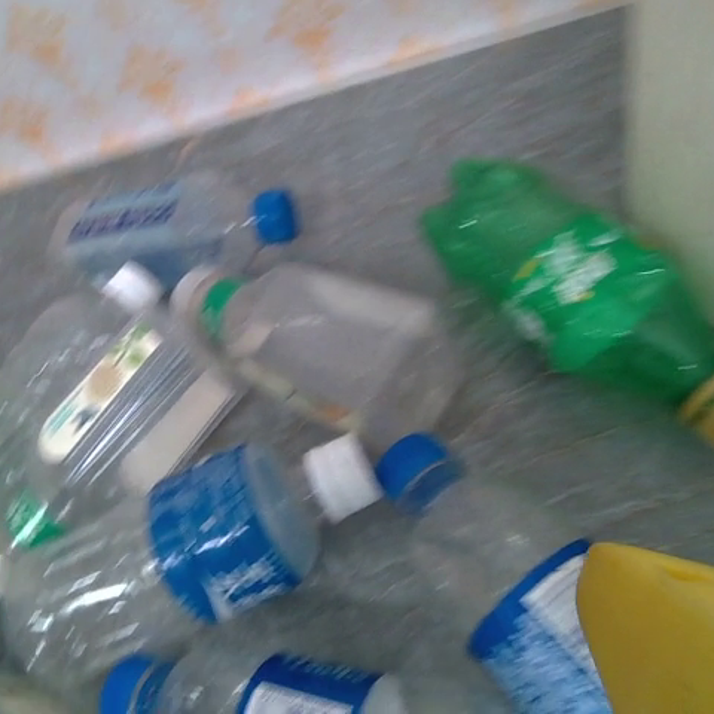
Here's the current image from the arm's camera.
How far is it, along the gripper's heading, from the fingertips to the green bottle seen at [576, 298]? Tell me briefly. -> Still 5.5 in.
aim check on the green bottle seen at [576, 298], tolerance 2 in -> No
